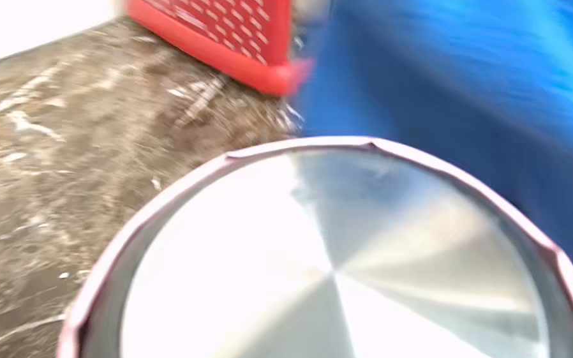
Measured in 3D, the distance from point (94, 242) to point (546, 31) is 33.9 cm.
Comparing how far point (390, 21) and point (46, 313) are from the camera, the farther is point (46, 313).
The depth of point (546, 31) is 8.6 cm.
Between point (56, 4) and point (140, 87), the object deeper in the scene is point (56, 4).
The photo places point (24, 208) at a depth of 36.5 cm.
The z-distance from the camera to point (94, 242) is 34.7 cm.
